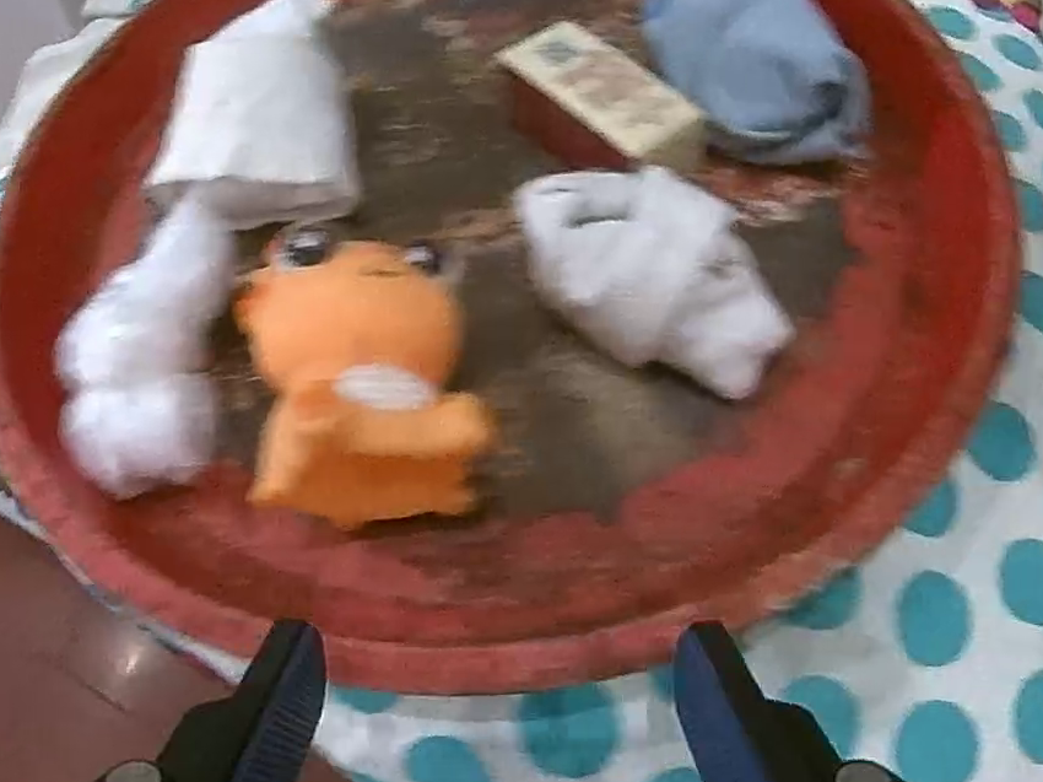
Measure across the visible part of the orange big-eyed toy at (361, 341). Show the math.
Actual size ≈ 6.5 cm
Opposite edges: (353, 241), (377, 521)
Size in pixels = √((377 - 353)² + (521 - 241)²) = 281 px
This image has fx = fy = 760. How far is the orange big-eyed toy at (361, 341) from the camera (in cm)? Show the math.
Distance from the camera = focal length · actual size / size in pixels = 760 · 6.5 / 281 = 17.6 cm
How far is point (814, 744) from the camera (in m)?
0.080
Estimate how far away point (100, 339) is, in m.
0.173
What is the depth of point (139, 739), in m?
0.739
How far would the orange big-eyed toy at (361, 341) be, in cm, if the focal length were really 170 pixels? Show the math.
Distance from the camera = focal length · actual size / size in pixels = 170 · 6.5 / 281 = 3.9 cm
